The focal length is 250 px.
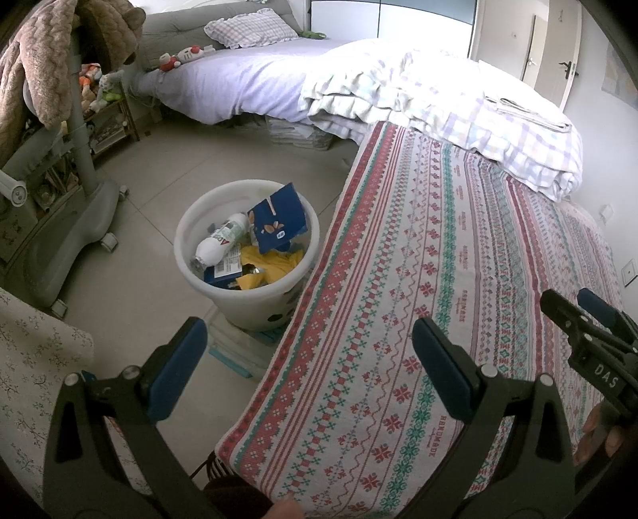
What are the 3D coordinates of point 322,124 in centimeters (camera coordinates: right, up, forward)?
(3.4, 33.1, 58.4)

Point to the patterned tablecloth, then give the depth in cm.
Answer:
[439,280], 24.2 cm

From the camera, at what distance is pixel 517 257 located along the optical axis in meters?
0.262

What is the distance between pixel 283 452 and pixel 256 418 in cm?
3.8

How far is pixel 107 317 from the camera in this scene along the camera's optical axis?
1.630ft

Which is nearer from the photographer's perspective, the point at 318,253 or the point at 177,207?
the point at 318,253

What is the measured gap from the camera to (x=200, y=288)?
241mm

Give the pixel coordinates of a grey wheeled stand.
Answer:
[80, 168]

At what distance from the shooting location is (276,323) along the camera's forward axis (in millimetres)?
372

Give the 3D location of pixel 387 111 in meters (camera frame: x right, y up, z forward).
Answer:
(0.164, 0.294, 0.440)

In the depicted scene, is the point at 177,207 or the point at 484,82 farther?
the point at 177,207

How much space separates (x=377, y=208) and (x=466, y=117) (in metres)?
0.296

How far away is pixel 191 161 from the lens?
921mm

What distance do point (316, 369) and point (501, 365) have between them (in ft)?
0.645

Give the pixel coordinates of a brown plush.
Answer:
[48,60]

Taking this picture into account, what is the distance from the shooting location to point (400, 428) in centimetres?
15.4

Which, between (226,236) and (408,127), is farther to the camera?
(408,127)

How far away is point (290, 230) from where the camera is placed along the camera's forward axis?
0.309 metres

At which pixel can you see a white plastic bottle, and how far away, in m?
[221, 246], 0.315 m

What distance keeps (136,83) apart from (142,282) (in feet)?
4.179

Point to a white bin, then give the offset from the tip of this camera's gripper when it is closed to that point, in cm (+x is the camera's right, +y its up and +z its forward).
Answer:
(188,224), offset (-16.1, 7.1, 16.6)

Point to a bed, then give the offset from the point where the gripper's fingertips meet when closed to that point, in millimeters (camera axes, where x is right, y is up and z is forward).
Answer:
(247,76), offset (-203, 609, 511)

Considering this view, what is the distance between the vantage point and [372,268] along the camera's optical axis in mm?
250
